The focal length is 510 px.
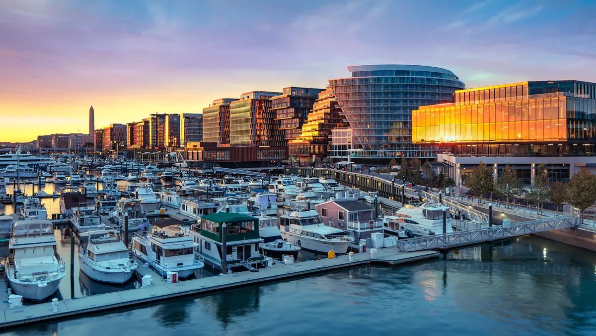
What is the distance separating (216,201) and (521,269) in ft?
116

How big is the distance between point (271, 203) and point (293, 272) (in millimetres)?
33634

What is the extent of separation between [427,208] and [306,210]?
41.0 feet

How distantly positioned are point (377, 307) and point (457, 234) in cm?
1834

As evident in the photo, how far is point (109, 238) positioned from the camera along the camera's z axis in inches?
1492

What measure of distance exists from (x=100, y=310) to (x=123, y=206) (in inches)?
1398

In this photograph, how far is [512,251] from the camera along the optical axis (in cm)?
4556

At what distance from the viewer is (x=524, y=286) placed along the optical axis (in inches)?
1369

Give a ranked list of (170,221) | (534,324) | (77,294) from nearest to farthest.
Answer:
1. (534,324)
2. (77,294)
3. (170,221)

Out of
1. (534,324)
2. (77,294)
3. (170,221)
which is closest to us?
(534,324)

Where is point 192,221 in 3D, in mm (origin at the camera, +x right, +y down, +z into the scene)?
(-11685, 5884, 56000)

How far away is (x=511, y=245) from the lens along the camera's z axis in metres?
48.3

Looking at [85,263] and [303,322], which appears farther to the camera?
[85,263]

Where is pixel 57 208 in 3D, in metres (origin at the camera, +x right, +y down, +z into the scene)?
(-36.66, 6.20, 77.06)

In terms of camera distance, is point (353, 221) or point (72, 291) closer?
point (72, 291)

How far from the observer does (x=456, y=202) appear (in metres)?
64.6

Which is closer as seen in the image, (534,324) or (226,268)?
(534,324)

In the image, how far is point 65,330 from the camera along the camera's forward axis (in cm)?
2669

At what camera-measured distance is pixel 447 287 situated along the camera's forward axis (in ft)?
113

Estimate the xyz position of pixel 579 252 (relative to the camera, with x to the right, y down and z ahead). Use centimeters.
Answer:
(2463, 739, 4428)

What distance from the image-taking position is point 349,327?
27.4 meters

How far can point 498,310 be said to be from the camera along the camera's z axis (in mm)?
29859

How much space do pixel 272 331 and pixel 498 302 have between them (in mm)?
14379
